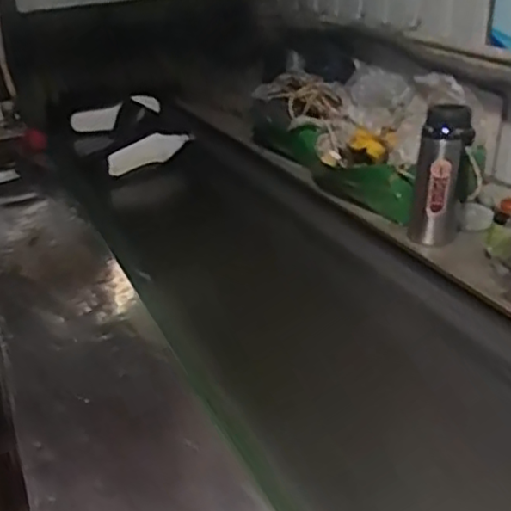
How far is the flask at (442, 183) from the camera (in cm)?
112.0
